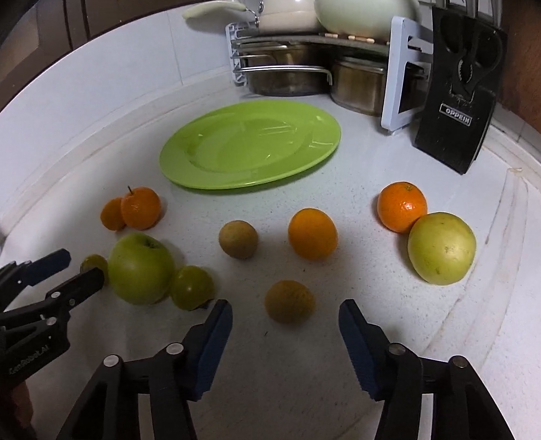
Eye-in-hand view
The round brownish fruit at column 290, row 301 is at a depth of 12 centimetres.
Comparing how far the green apple at column 140, row 268 and the surface at column 216, row 87 are from the camera, the farther is the surface at column 216, row 87.
From the camera's viewpoint, the closer of the empty green plate at column 192, row 171 and the surface at column 252, row 264 is the surface at column 252, row 264.
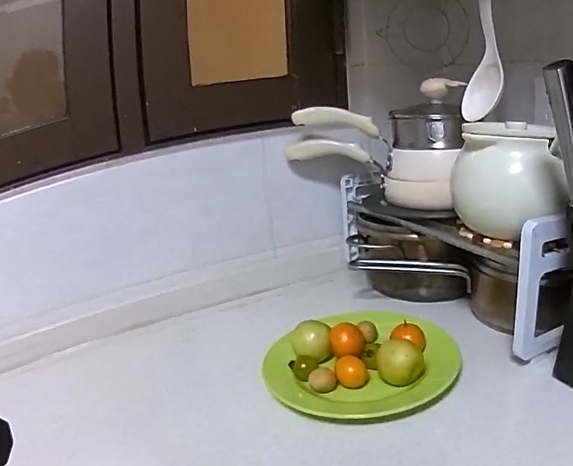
The surface at column 153, row 273 is at a depth of 73 centimetres.
Comparing how far the surface at column 371, row 279 and the surface at column 415, row 366 are from the camera, the farther is the surface at column 371, row 279.
From the camera's viewpoint, the closer of the surface at column 186, row 315 and the surface at column 561, row 449 is the surface at column 561, row 449.
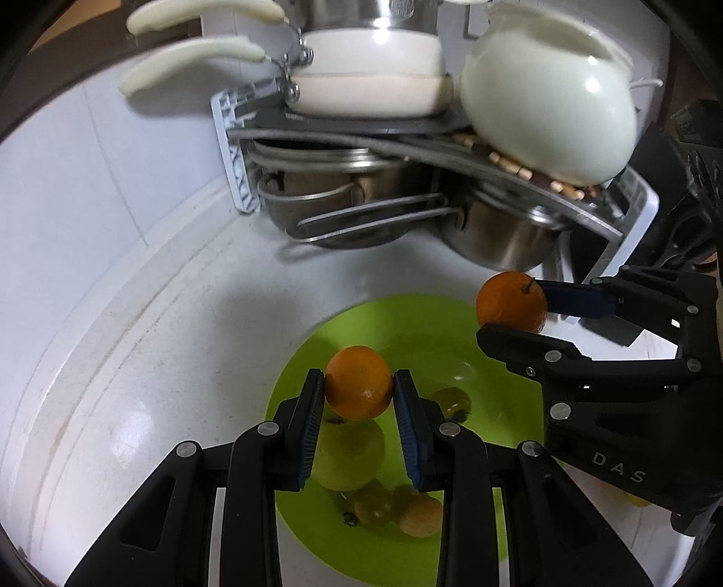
The lime green plate at column 312, row 352 is at a depth of 20 centimetres.
Comparing how far the dish rack at column 240, row 148 and the yellow-green apple at column 348, row 457 are from the camera, the farther is the dish rack.
From the camera's viewpoint, the closer of the white counter at column 158, row 383 and the surface at column 180, row 221 is the white counter at column 158, row 383.
